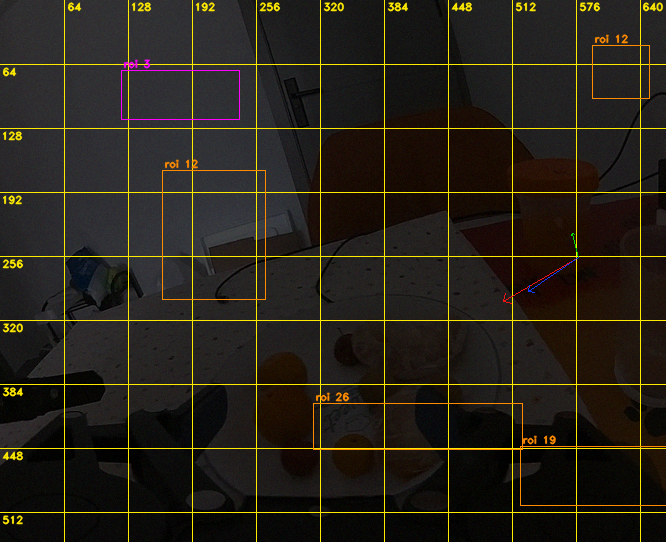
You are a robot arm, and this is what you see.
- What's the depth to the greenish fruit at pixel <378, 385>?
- 0.255 m
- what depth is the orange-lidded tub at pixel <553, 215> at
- 0.334 m
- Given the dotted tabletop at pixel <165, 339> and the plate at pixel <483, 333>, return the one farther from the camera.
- the dotted tabletop
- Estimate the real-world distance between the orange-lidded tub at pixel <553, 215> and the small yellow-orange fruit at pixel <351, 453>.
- 0.294 m
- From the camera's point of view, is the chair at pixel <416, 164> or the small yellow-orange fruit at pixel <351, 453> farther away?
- the chair
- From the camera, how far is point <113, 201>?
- 1.750 m
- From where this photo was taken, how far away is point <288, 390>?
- 0.247 m
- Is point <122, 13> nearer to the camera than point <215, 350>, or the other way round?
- point <215, 350>
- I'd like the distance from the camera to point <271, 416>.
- 0.235 m
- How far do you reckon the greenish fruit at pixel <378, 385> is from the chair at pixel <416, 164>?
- 0.599 m
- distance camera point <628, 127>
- 0.629 m
